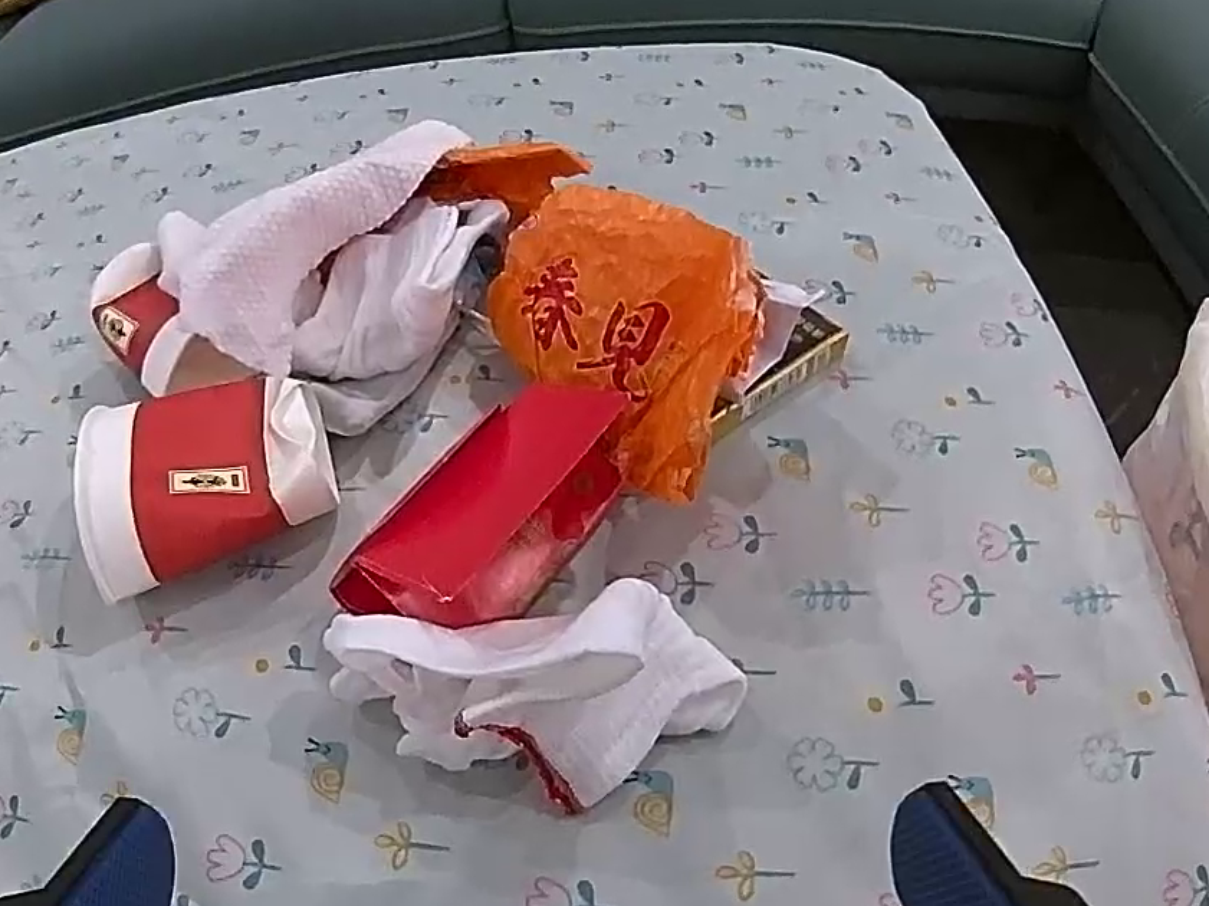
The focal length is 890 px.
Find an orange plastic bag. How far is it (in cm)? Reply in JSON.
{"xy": [613, 288], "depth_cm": 28.7}
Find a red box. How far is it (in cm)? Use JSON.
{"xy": [493, 521], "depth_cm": 24.9}
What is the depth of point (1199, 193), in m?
0.602
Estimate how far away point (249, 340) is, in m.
0.309
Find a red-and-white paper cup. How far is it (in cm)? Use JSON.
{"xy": [199, 476], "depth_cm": 28.4}
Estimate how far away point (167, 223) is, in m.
0.352
